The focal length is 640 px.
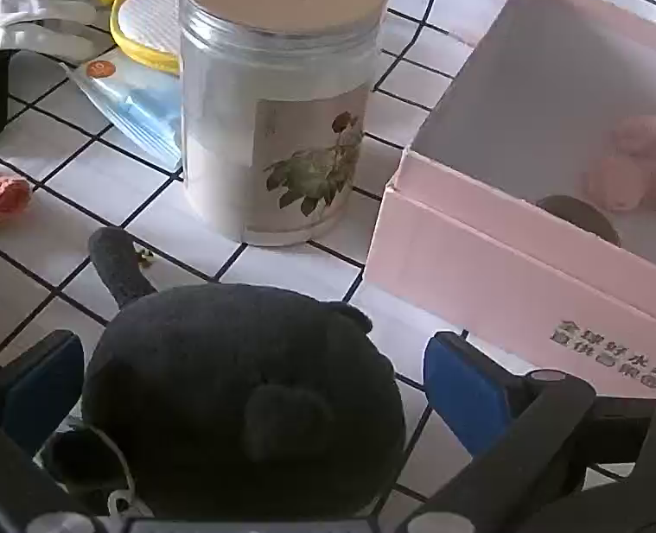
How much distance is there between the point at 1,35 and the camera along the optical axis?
27.8 cm

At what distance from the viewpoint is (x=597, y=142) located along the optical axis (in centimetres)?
32.3

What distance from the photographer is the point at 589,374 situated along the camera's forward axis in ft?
0.751

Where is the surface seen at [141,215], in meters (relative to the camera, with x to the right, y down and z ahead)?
(-0.078, -0.021, 0.264)

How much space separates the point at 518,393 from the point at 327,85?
0.134 metres

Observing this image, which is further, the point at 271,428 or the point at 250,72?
the point at 250,72

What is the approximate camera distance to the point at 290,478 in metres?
0.118

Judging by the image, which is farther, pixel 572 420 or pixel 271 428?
pixel 271 428

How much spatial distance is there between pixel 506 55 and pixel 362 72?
0.472 ft

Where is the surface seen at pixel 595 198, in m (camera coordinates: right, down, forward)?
(0.132, -0.030, 0.299)

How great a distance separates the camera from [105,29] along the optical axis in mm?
322

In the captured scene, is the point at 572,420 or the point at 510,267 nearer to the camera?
the point at 572,420

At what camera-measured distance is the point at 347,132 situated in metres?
0.228

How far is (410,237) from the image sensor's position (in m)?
0.229

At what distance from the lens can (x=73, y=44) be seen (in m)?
0.302

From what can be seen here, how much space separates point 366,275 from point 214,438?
14.6 cm

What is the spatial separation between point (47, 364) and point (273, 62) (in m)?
0.124

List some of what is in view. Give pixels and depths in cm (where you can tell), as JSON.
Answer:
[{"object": "clear jar", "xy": [282, 90]}, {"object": "open pink box", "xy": [589, 288], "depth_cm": 20.4}, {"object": "black plush toy", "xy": [243, 383]}]
